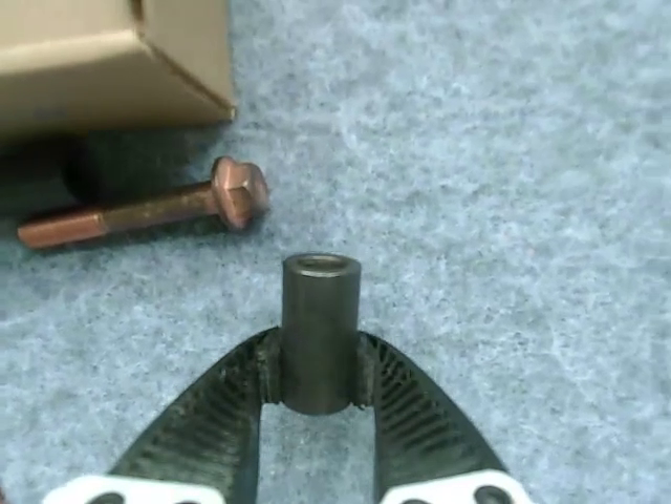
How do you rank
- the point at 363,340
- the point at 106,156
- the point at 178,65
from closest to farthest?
the point at 178,65, the point at 363,340, the point at 106,156

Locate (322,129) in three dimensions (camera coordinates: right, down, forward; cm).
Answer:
(-0.7, -3.5, 13.5)

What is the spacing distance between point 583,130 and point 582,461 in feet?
0.30

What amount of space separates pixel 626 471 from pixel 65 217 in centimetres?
17.4

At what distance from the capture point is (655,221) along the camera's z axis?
12.8 centimetres

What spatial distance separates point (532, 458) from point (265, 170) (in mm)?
112

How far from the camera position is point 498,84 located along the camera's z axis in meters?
0.13

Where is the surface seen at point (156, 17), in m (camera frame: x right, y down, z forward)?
(-0.036, -0.045, 0.090)

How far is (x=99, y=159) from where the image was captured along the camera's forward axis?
14.1cm

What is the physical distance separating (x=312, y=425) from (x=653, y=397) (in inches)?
3.79

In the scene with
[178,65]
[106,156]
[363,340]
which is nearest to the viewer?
[178,65]

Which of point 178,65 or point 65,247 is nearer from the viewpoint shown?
point 178,65

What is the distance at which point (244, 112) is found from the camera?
0.14 meters

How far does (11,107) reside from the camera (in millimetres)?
105

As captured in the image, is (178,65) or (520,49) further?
(520,49)

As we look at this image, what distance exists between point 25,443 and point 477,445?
142 mm

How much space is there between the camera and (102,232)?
0.14 meters

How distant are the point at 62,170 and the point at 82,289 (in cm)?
3.7

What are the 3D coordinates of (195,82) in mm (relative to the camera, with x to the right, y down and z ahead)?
(-34, -38, 106)

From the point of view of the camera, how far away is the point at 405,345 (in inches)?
5.34

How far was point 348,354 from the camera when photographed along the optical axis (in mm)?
111

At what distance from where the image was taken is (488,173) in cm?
13.1

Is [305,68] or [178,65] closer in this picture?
[178,65]
